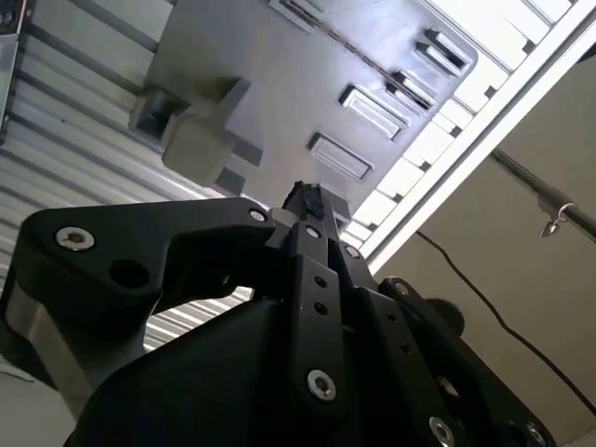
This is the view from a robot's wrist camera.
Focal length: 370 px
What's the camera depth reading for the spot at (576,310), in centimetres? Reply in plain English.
About 156.9 centimetres from the camera.
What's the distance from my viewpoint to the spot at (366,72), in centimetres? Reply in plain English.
29.1 centimetres from the camera.
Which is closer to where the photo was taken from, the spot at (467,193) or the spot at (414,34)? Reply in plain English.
Closer: the spot at (414,34)
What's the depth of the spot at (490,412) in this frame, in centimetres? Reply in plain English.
Maybe 7.9 centimetres.
